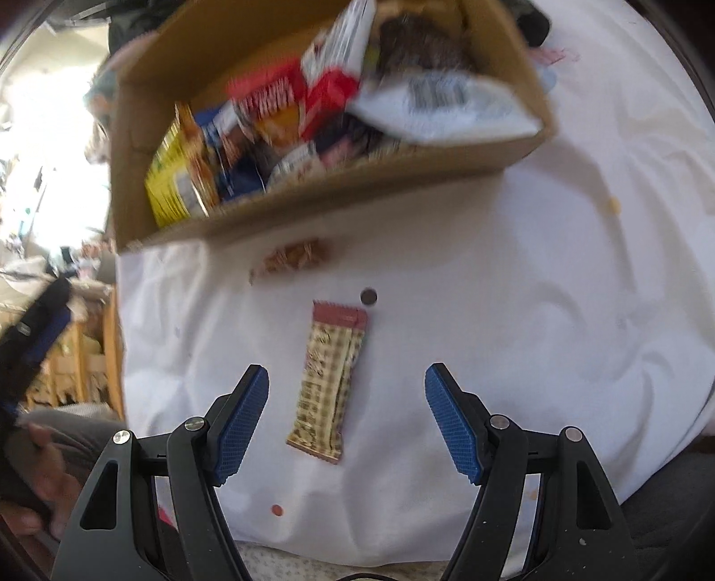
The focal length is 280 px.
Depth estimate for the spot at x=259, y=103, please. Roughly 11.2 cm from the viewpoint.
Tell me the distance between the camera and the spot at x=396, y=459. I'd say 13.4 cm.
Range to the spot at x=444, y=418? Roughly 8.7 cm.
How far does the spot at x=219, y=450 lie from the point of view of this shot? Somewhere near 6.3 cm.
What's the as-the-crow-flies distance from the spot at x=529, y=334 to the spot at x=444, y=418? About 7.2 cm.
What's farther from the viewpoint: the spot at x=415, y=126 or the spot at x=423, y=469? The spot at x=423, y=469, it's more distant.
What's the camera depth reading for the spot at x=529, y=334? Approximately 11.9 cm.
